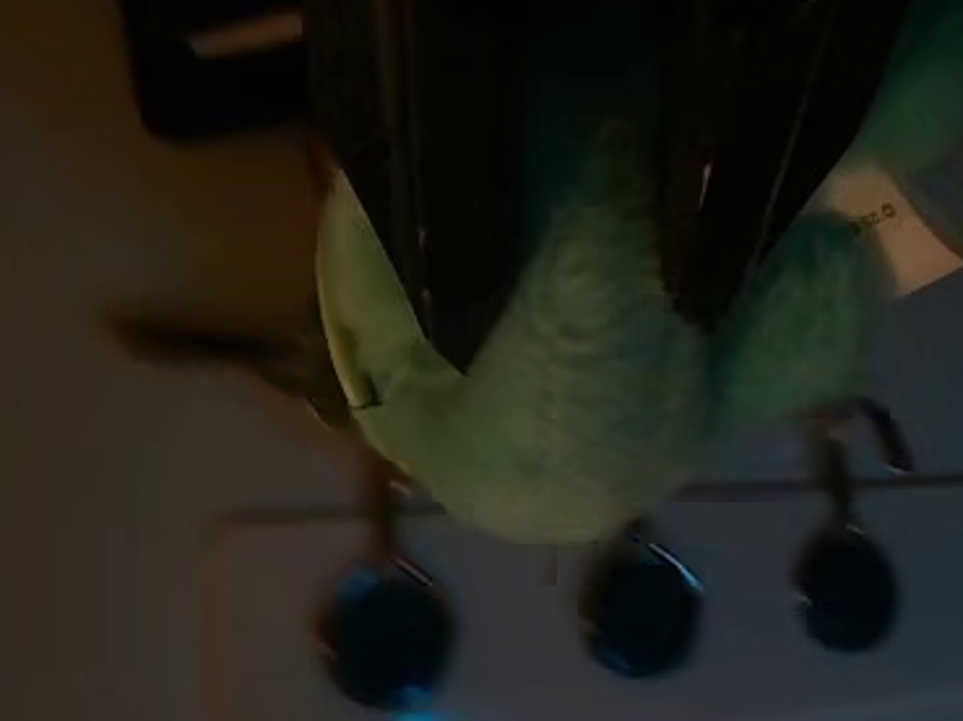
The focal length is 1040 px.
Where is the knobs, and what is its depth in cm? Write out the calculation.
Location: (636, 602)
Edges: (591, 653), (683, 566)
Size in the image = √((683 - 591)² + (653 - 566)²) = 127 px
Actual size ≈ 2.1 cm
Distance = focal length · actual size / size in the image = 1040 · 2.1 / 127 = 17.2 cm
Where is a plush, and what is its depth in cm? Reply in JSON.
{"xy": [576, 394], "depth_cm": 9.2}
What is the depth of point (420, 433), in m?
0.110
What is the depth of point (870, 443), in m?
0.181
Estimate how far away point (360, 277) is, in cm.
10.7
